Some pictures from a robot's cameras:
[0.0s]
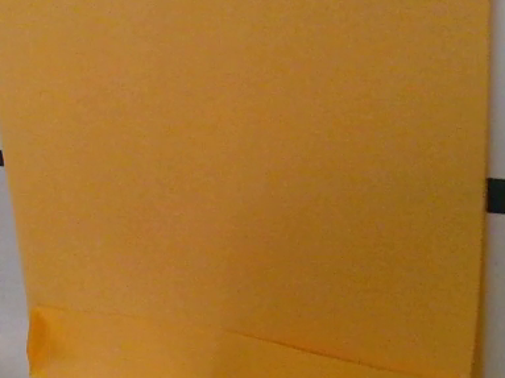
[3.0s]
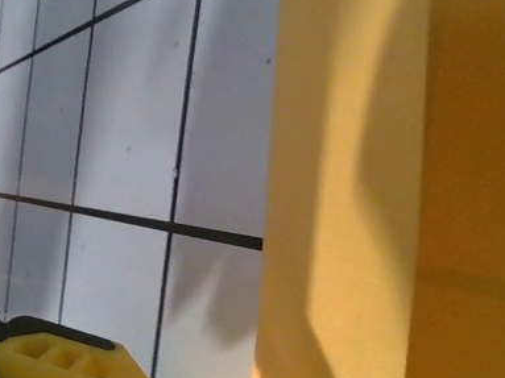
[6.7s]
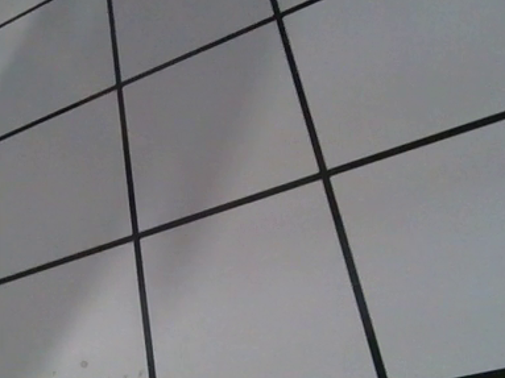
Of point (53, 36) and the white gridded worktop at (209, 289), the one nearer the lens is the white gridded worktop at (209, 289).
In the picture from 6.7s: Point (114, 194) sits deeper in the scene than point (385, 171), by 4.2 centimeters.
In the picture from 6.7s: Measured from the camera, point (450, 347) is 20.2 centimeters away.
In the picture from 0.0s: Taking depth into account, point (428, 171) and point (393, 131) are 0.7 centimeters apart.
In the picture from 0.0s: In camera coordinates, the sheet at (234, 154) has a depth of 8.3 centimeters.
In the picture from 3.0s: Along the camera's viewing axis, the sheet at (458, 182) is 11.7 centimeters out.
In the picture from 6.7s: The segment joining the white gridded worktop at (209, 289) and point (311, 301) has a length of 4.9 centimeters.
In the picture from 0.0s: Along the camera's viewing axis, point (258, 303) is 8.3 centimeters out.
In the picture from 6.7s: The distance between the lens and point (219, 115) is 28.1 centimeters.
